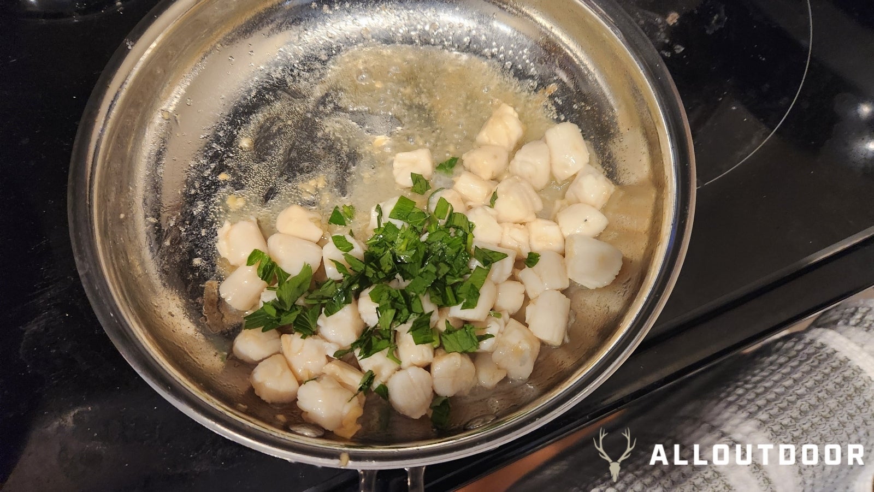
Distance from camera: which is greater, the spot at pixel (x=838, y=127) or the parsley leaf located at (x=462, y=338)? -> The spot at pixel (x=838, y=127)
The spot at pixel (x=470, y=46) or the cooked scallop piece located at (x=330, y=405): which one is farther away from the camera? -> The spot at pixel (x=470, y=46)
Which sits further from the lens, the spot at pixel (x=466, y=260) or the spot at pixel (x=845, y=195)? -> The spot at pixel (x=845, y=195)
